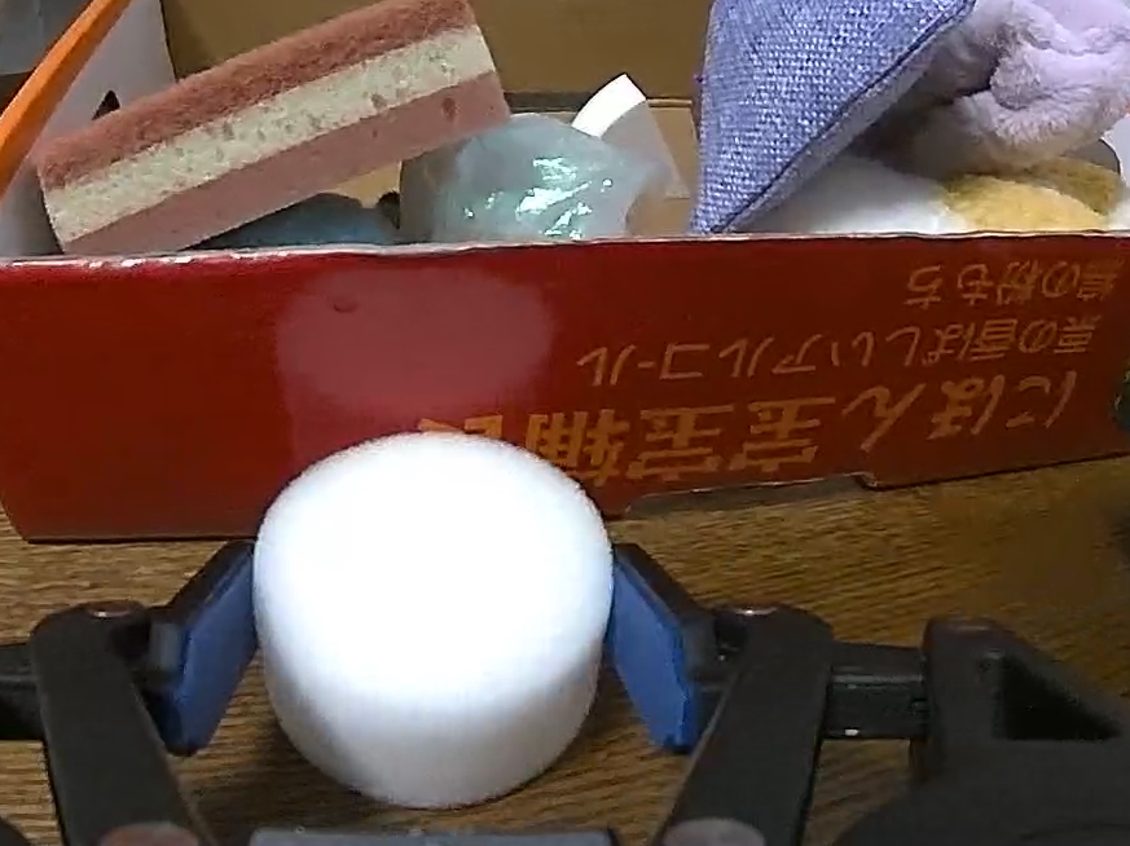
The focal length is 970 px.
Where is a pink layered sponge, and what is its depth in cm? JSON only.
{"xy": [273, 123], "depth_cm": 19.0}
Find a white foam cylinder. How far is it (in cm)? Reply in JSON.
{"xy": [427, 628], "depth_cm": 12.7}
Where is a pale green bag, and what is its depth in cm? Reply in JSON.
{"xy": [518, 186], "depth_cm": 21.5}
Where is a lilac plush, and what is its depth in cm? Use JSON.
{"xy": [1037, 70], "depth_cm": 18.5}
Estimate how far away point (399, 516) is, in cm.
14.0
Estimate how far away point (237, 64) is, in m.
0.187
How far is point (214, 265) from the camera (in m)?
0.151
